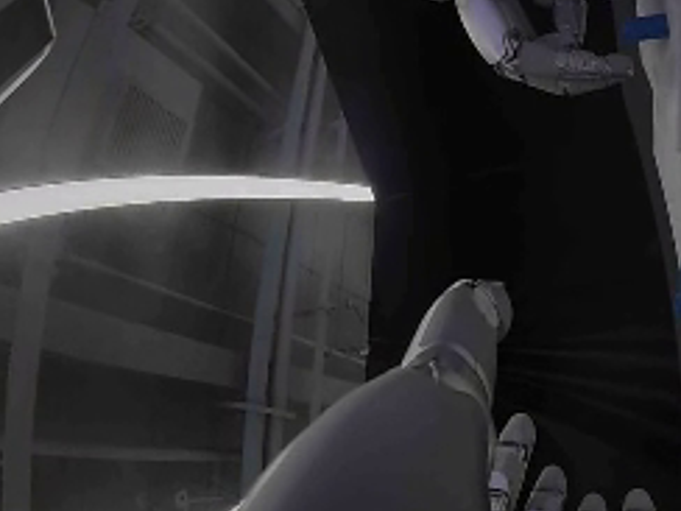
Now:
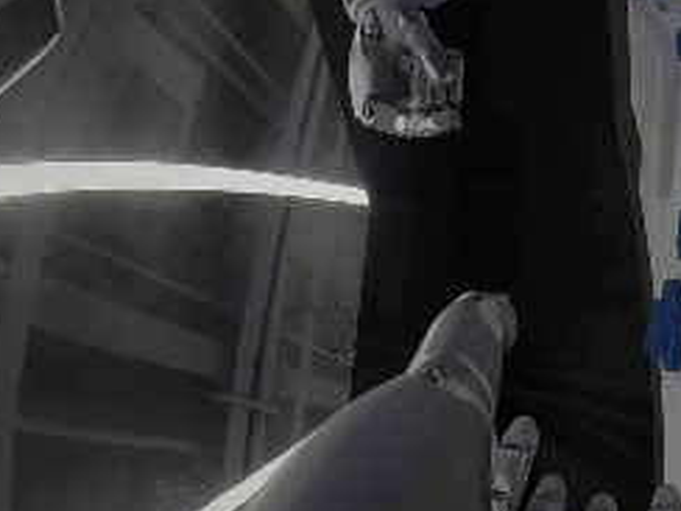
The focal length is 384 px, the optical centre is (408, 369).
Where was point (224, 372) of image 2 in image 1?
[238, 380]
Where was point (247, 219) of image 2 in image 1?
[253, 225]
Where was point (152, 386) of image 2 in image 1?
[166, 399]
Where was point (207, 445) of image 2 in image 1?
[224, 454]
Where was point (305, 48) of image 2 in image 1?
[301, 50]
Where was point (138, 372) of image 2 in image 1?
[151, 387]
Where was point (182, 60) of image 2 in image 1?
[179, 72]
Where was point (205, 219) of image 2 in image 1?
[210, 228]
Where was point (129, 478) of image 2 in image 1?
[148, 493]
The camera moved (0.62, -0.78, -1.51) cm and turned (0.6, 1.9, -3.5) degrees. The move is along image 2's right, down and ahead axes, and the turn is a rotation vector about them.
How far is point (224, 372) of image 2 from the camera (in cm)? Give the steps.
In image 1: (238, 380)
Lens distortion: too large to triangulate
Depth ~ 241.1 cm
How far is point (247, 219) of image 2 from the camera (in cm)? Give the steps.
In image 1: (253, 225)
Lens distortion: too large to triangulate
Depth ~ 251.7 cm
